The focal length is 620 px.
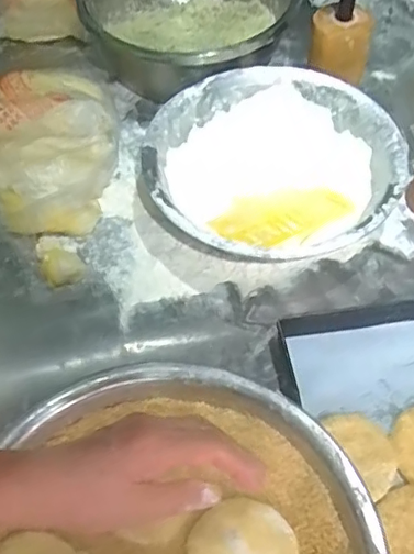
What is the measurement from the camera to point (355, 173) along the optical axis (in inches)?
33.15

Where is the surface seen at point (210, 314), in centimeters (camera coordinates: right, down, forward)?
(0.3, 4.1, 67.4)

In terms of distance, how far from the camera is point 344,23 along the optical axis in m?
0.765

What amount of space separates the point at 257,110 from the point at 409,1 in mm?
357

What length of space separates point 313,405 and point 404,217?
27.2 centimetres

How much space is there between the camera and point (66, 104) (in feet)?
2.521

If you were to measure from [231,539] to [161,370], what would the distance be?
15.1 cm

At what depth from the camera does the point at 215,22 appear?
37.18 inches

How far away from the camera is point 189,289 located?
69.1cm

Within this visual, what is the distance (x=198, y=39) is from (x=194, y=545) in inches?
27.24

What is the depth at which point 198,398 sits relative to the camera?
540 mm

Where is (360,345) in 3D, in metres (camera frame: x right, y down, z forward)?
(0.159, 0.072, 0.648)

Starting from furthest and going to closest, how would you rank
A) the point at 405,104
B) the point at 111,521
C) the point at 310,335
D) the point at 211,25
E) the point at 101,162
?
the point at 211,25, the point at 405,104, the point at 101,162, the point at 310,335, the point at 111,521

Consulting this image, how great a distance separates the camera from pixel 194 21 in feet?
3.161

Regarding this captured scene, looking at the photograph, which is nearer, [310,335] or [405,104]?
[310,335]

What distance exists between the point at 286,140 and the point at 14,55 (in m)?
0.431

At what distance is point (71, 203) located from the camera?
71.7 centimetres

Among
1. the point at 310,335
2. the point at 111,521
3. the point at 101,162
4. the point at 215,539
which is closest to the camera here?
the point at 111,521

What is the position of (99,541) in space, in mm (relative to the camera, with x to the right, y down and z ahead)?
(-85, 210, 481)

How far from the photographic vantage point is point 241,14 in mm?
941

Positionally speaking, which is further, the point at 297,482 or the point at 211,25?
the point at 211,25

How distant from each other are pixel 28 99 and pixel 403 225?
0.479 m

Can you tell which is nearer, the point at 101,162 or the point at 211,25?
the point at 101,162
